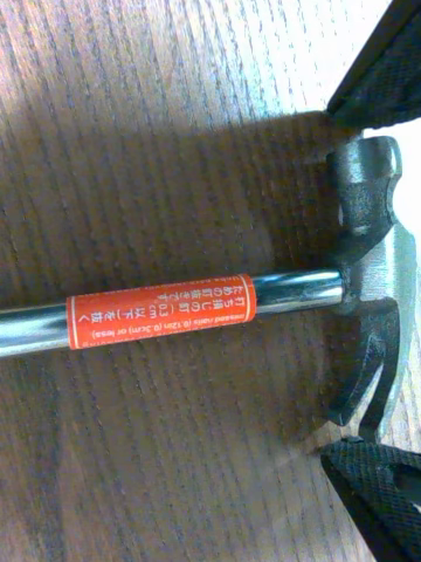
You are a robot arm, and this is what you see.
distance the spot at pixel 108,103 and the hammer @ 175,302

45 millimetres

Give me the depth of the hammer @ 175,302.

73 millimetres

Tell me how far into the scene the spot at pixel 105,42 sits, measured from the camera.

80 millimetres

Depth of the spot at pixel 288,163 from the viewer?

92 millimetres

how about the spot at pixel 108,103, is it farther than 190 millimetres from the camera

no

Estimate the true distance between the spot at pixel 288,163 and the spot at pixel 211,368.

52 millimetres

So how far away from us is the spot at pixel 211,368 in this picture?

87 millimetres

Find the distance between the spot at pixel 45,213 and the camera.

77 millimetres

